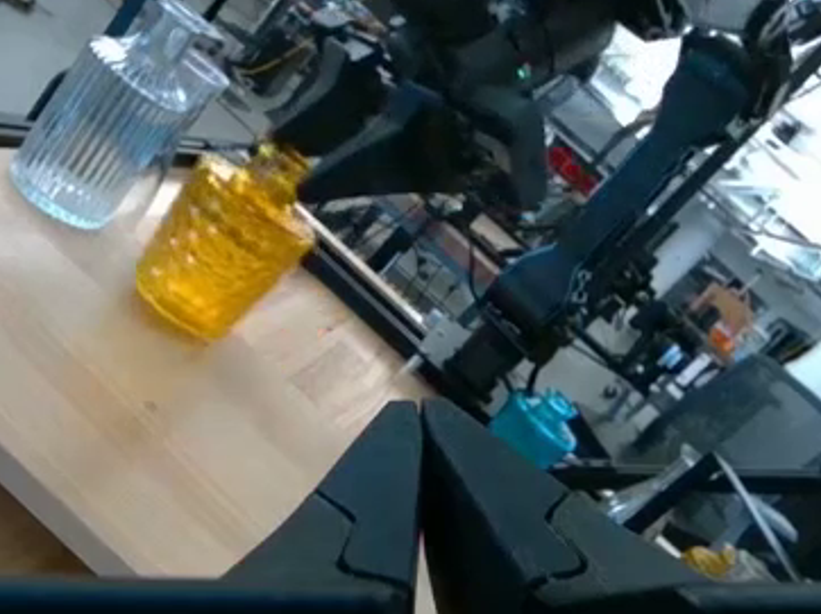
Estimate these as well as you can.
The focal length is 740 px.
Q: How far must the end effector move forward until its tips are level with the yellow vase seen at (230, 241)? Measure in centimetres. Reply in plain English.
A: Projected onto the approach axis, the distance from the fingertips to the yellow vase seen at (230, 241) comes to 25.7 cm.
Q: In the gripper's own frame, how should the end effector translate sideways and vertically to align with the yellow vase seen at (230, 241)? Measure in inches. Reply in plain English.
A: The in-plane displacement from the gripper axis to the yellow vase seen at (230, 241) amounts to 2.9 in left and 1.5 in down.
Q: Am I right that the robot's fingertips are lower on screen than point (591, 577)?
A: No.
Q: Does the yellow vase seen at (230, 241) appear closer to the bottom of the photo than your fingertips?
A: No.
